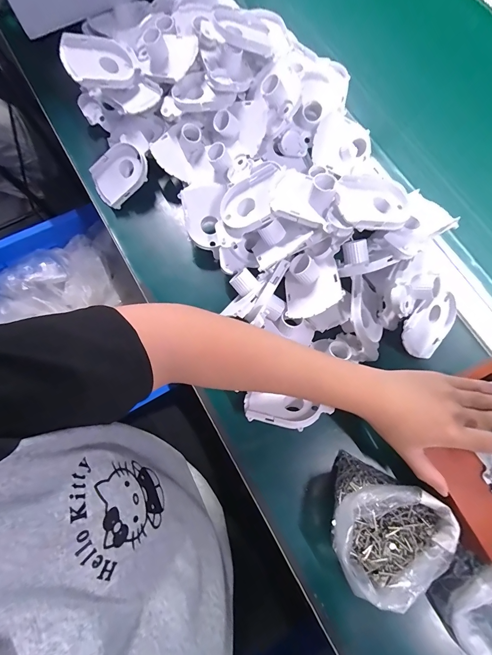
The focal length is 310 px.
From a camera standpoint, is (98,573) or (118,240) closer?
(98,573)

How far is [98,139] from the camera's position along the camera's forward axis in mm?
483

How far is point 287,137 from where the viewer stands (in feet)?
1.460

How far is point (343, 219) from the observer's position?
343mm

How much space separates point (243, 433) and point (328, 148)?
399 millimetres

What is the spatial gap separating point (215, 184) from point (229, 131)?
0.070 meters

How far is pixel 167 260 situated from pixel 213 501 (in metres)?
0.348

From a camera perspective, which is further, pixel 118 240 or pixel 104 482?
pixel 118 240

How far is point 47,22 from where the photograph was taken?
0.513 meters

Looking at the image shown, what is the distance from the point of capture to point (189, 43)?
1.448 feet

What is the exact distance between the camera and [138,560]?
0.227 metres

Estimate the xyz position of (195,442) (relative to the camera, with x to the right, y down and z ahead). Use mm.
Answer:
(-84, 193, 510)

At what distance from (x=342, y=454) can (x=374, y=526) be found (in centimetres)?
7.8

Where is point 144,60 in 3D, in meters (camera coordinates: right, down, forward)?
(-0.139, -0.361, 0.445)

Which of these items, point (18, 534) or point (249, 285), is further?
point (249, 285)

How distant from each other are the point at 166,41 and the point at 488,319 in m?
0.565

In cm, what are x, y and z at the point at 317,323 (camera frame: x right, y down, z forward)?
(9.0, -0.4, 40.0)

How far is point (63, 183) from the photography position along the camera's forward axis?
104.9 cm

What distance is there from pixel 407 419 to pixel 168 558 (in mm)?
244

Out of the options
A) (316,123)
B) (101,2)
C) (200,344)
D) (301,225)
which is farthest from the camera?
(101,2)

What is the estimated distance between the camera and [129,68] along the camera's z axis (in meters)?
0.435

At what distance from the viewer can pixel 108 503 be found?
0.715 feet

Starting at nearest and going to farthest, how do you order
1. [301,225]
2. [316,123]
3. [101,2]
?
[301,225]
[316,123]
[101,2]
